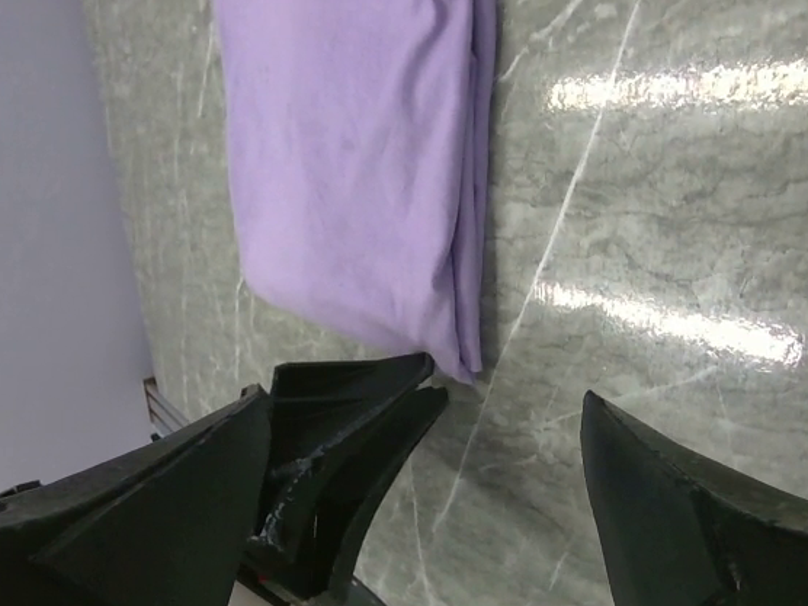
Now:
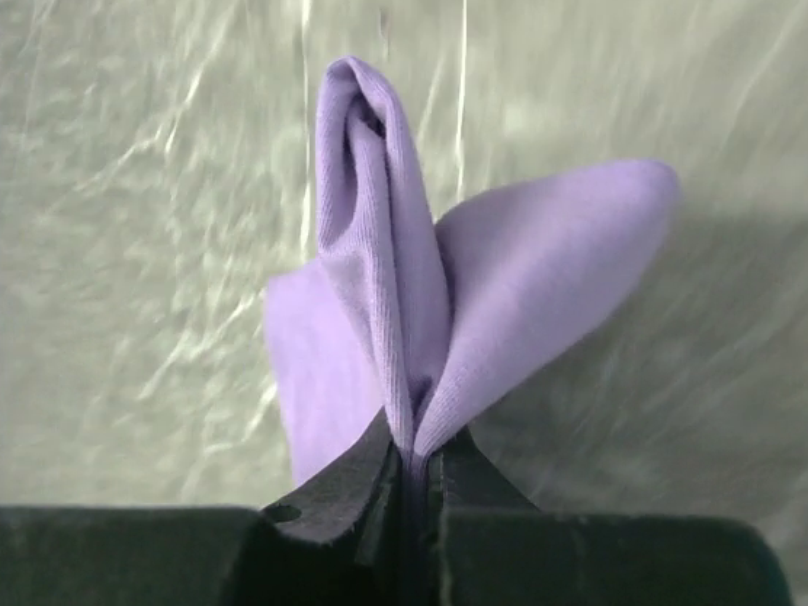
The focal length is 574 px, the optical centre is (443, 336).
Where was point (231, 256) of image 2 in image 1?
out of view
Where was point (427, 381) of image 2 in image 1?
moved
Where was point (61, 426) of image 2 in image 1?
[161, 189]
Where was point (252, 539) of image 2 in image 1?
on the gripper
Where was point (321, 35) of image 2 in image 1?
out of view
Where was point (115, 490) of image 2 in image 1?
[199, 217]
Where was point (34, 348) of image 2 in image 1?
[133, 135]
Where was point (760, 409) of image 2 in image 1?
out of view
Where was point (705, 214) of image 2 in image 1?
out of view
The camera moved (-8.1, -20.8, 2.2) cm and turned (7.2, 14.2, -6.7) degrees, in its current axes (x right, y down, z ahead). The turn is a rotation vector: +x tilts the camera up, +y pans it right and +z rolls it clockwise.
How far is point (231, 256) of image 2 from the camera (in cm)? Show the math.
Match in image 1: out of view, so can't triangulate
Depth by eye: about 34.8 cm
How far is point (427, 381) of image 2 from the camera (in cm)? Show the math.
Match in image 1: it moved, so can't triangulate
Depth by eye: about 11.5 cm
